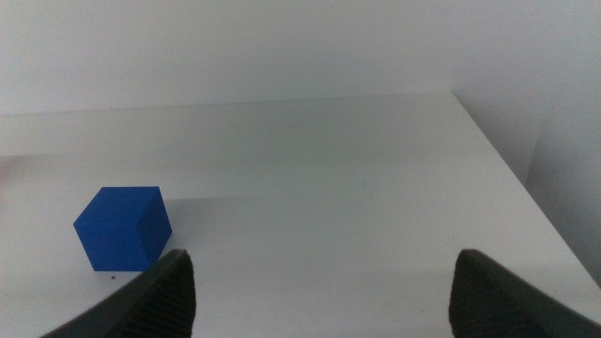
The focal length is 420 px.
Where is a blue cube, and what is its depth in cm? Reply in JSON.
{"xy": [123, 228], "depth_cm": 31.7}
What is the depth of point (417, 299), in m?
0.303
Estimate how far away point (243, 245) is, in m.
0.362
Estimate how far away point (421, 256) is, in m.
0.339
